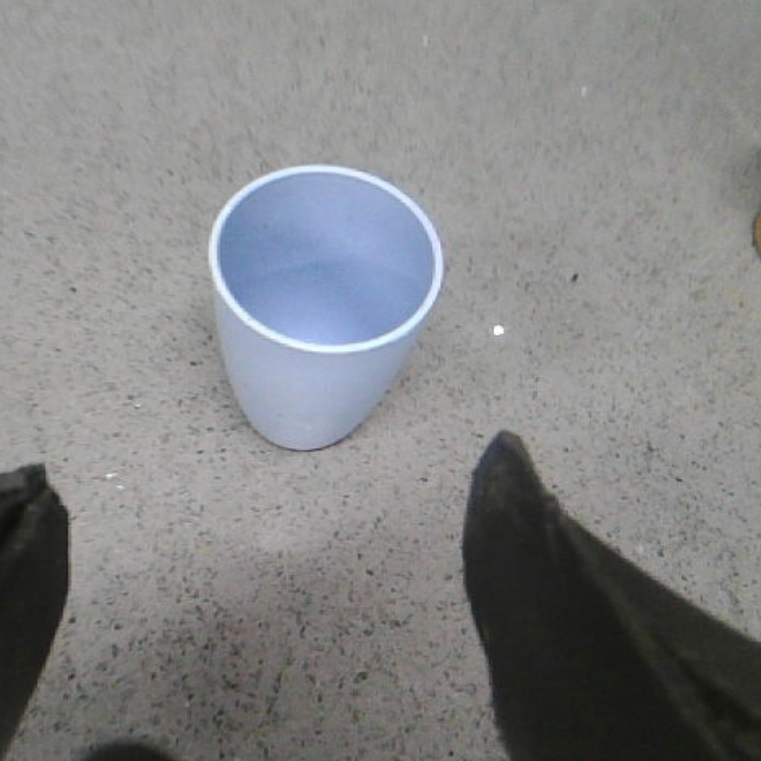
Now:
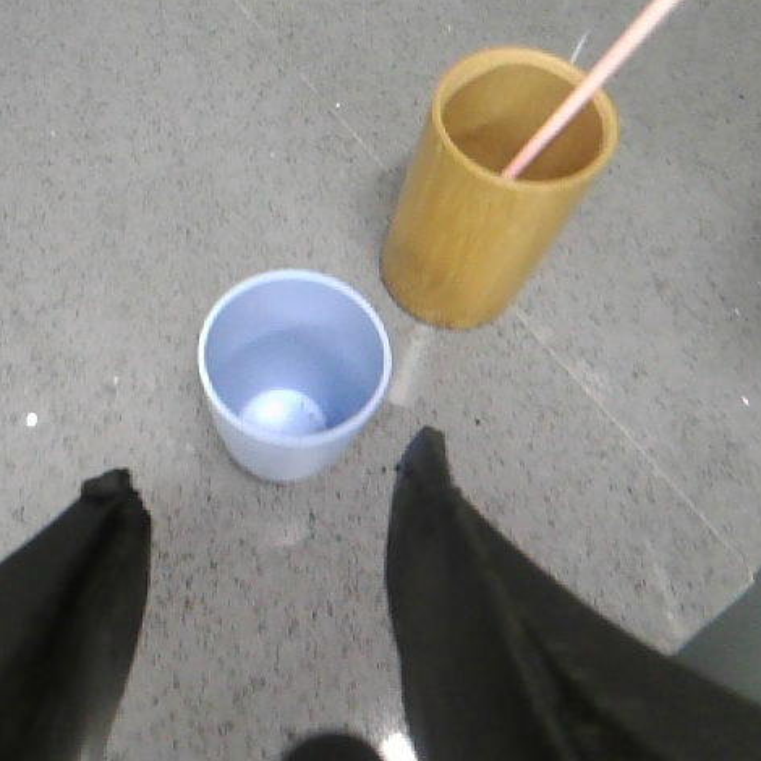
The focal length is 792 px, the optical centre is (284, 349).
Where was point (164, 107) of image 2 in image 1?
[537, 40]
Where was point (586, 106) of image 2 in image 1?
out of view
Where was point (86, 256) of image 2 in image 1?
[440, 144]
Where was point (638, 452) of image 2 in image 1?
out of view
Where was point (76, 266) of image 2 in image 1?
[429, 150]
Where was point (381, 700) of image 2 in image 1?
hidden
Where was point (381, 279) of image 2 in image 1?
[753, 242]
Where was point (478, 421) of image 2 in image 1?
out of view
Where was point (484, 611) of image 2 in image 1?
on the gripper
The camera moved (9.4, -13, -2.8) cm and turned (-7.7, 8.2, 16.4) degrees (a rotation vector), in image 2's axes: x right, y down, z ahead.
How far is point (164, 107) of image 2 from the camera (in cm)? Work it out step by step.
In image 1: (537, 40)
Lens distortion: small
With the camera's turn undone = (537, 40) rotated by (7.7, -8.2, -16.4) degrees = (316, -125)
Shift in y = -125 - 107 = -232 px
Pixels from centre = -125 - 349 = -474 px
Depth = (focal length × move down - pixels from centre × move ahead) / shift = (792 × (-13) - (-474) × (-2.8)) / (-232) = (-10296 - 1327.2) / (-232) = -11623.2 / (-232) = 50.1 cm
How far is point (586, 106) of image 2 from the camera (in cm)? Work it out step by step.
In image 1: out of view, so can't triangulate
Estimated depth ≈ 35.9 cm
